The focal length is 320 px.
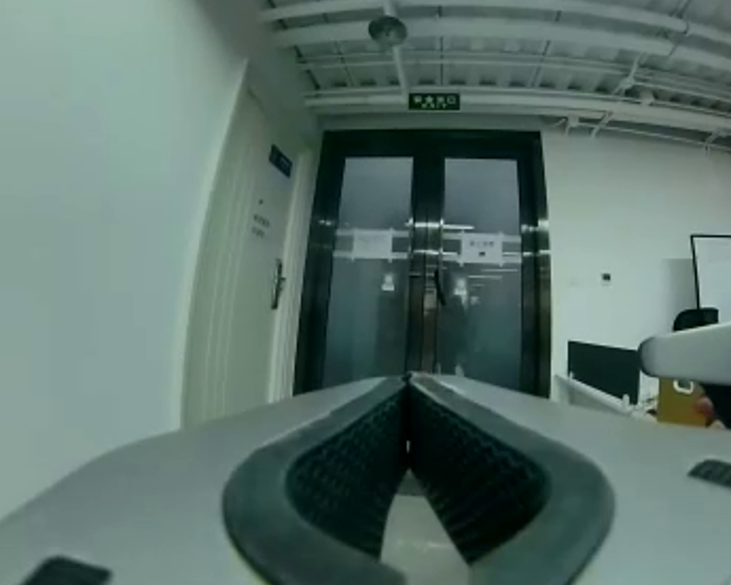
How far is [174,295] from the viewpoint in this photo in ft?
4.087

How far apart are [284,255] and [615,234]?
2508mm

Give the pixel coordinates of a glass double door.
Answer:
[431,268]

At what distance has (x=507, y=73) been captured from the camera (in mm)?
1802

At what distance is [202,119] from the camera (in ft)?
3.923

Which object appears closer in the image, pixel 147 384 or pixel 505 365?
pixel 147 384

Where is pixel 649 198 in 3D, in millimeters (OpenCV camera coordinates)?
(2298, -663, 1932)

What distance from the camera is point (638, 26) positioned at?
1.066 m

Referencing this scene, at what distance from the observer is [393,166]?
99.88 inches

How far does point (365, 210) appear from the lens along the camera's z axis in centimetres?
258.1

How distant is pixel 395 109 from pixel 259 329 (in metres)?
1.892

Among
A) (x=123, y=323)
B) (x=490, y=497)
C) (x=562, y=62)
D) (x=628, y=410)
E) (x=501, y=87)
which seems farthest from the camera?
(x=501, y=87)

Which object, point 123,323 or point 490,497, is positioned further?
point 123,323

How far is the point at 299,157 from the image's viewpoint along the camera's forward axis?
225.4 centimetres

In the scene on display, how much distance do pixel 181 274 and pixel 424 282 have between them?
168.6 centimetres

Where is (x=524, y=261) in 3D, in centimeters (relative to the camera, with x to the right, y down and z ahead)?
(121.5, -20.4, 226.7)

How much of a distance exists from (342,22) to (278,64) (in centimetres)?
48.9

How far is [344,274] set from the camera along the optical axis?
102.27 inches
